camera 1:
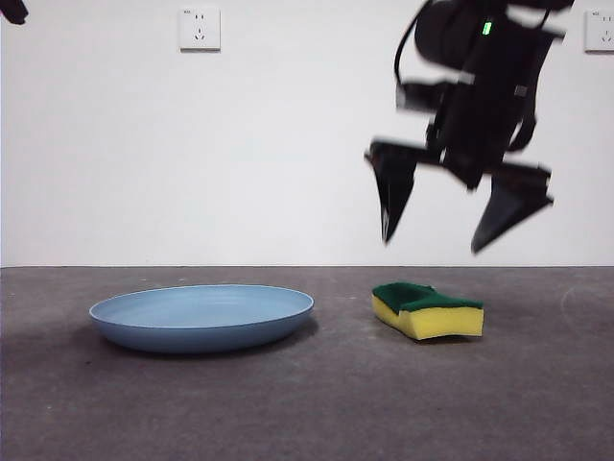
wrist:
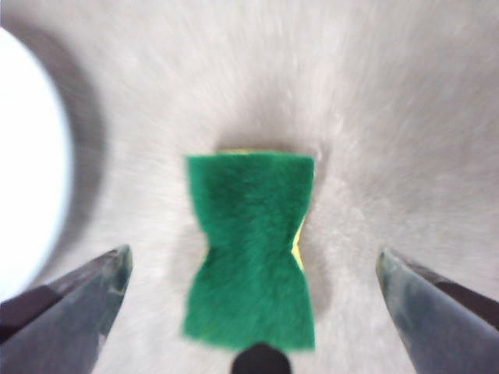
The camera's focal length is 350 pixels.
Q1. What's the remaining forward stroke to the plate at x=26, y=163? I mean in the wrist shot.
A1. Around 9.5 centimeters

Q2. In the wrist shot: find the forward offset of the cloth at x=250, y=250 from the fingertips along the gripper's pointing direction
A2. Around 3.5 centimeters

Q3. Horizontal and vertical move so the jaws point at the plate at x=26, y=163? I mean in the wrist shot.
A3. Left 14.2 centimeters; up 0.6 centimeters

